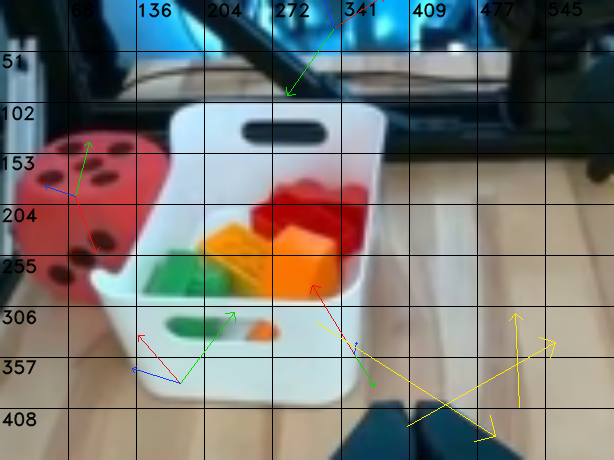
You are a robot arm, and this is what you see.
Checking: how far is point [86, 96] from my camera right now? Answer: 25.2 inches
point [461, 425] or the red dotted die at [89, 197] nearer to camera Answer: point [461, 425]
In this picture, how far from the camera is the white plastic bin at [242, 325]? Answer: 16.5 inches
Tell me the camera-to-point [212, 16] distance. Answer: 23.0 inches
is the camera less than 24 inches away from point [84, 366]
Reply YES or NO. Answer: YES
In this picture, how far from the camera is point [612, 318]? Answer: 18.6 inches
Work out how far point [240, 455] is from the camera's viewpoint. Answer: 16.2 inches
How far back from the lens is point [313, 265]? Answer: 17.8 inches
